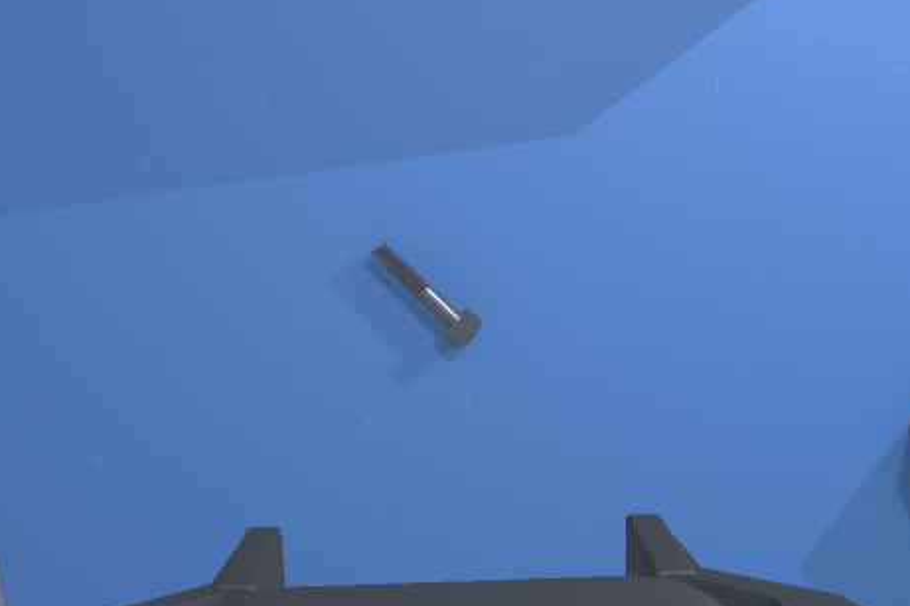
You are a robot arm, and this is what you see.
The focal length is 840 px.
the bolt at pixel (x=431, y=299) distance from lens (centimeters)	45.1
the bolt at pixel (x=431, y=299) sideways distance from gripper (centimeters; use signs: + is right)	-0.7
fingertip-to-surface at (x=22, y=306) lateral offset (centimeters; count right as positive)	-23.6
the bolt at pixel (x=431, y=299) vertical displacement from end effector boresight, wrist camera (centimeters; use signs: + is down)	-0.2
